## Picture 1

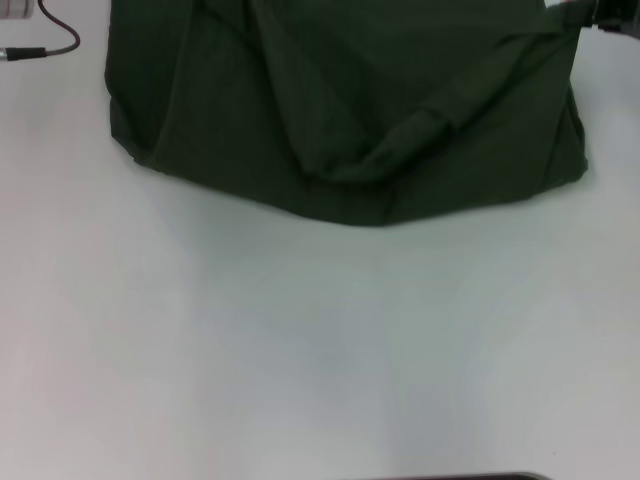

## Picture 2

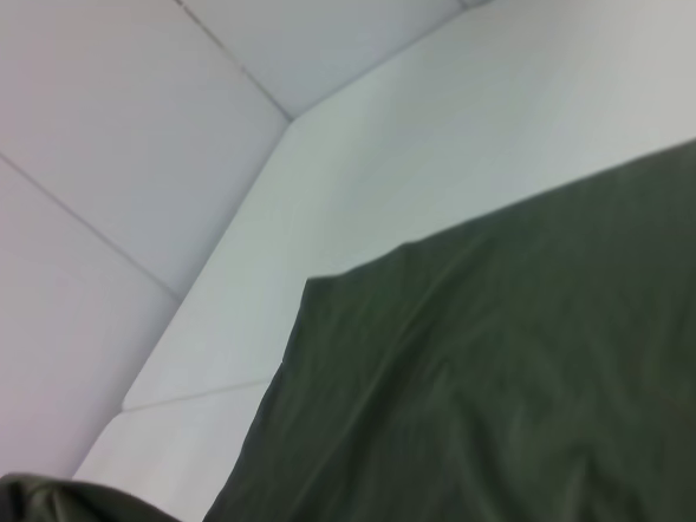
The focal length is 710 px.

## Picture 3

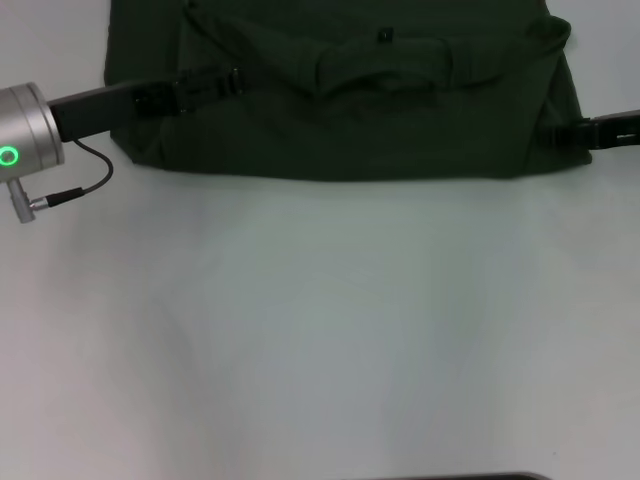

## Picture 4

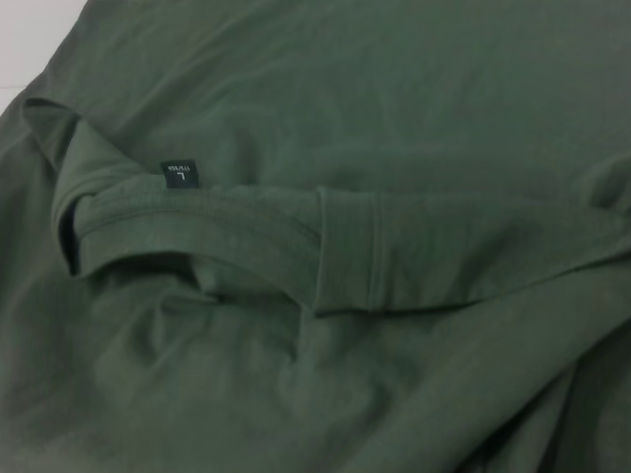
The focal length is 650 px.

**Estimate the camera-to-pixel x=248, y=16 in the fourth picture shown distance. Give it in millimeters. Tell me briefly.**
Close to 512 mm.

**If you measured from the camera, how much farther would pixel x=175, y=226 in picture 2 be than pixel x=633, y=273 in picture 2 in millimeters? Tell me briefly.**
The gap is 636 mm.

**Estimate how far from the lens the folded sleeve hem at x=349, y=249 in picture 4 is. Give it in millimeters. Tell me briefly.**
Roughly 305 mm from the viewpoint.

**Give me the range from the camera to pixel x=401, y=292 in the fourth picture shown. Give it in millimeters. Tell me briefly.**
Estimated at 281 mm.

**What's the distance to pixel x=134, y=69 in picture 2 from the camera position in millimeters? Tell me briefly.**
About 1067 mm.

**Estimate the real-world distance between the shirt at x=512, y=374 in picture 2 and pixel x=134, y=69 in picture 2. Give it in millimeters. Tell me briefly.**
Estimated: 823 mm.

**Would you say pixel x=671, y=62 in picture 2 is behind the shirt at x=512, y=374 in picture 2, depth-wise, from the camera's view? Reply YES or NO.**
YES

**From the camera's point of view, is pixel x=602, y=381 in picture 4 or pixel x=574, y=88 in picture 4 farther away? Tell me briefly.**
Pixel x=574, y=88 in picture 4 is deeper.

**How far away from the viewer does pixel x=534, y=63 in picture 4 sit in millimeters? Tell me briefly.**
Looks like 352 mm.

